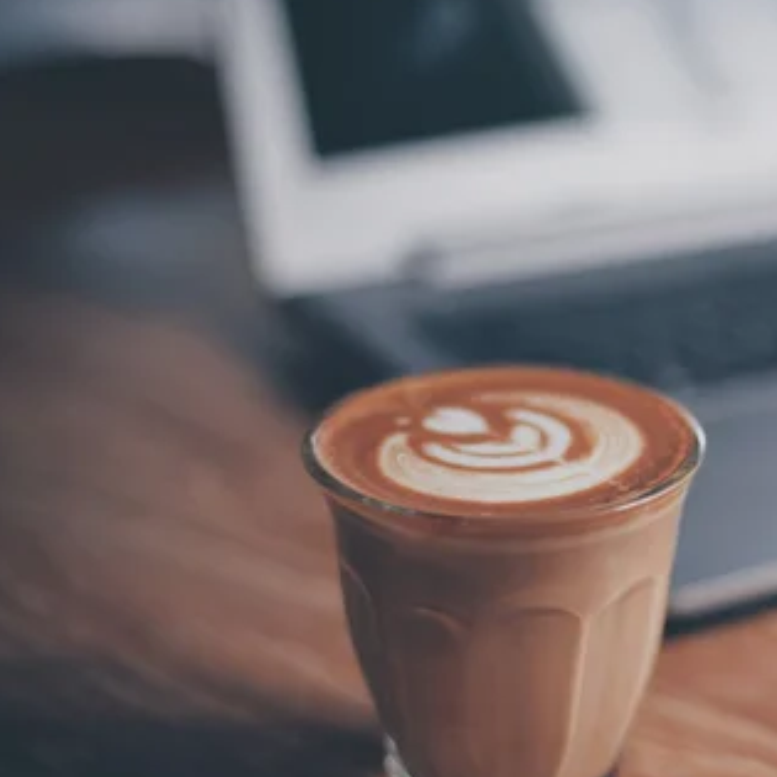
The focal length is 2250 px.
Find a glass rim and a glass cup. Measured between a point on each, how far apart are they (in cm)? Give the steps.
Glass rim: at (509, 516), depth ≈ 44.2 cm
Glass cup: at (506, 647), depth ≈ 46.0 cm
Gap across the image ≈ 2.7 cm
Depth gap = 46.0 - 44.2 = 1.8 cm
Total distance = √(gap across the image² + depth gap²) = √(2.7² + 1.8²) = 3.2 cm
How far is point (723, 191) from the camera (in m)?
0.760
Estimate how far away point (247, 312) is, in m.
0.751
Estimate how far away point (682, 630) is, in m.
0.552
